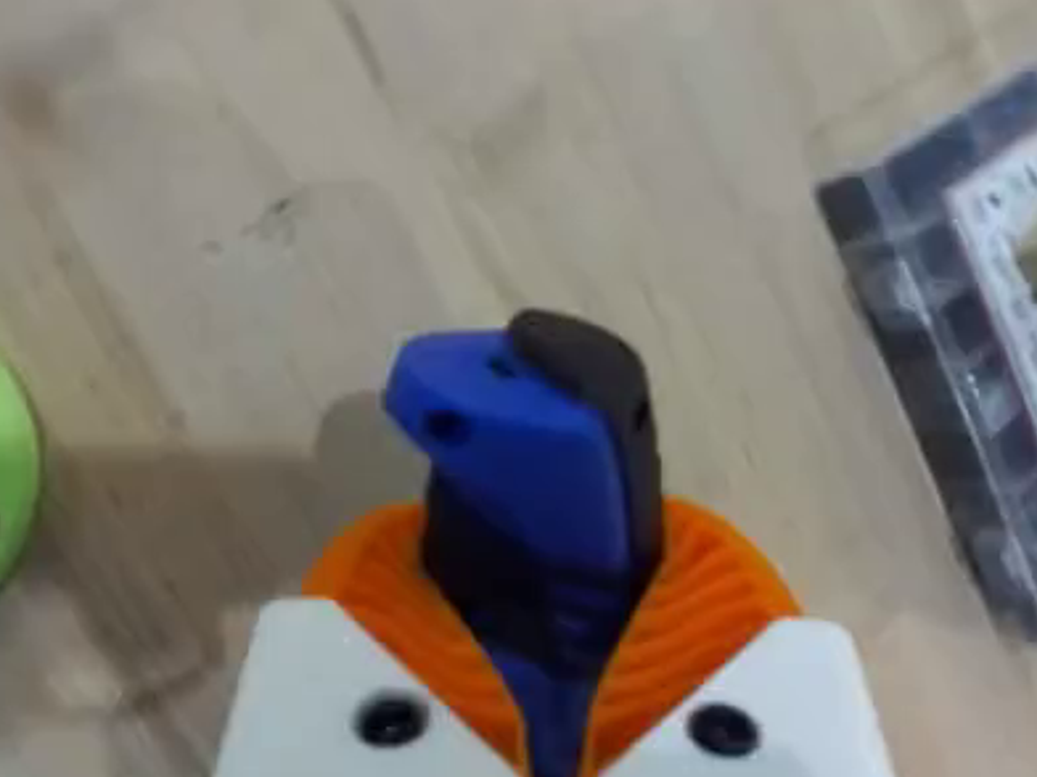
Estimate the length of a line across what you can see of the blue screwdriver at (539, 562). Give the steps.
Actual size ≈ 4.1 cm
Edges: (438, 586), (662, 533)
Apparent size = √((662 − 438)² + (586 − 533)²) = 230 px
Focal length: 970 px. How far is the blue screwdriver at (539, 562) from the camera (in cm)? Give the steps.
Distance = focal length × actual size / apparent size = 970 × 4.1 / 230 = 17.3 cm
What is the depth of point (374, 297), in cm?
26.4
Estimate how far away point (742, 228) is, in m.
0.318
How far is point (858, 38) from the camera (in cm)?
33.8
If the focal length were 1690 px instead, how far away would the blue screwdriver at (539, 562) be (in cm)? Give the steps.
Distance = focal length × actual size / apparent size = 1690 × 4.1 / 230 = 30.1 cm
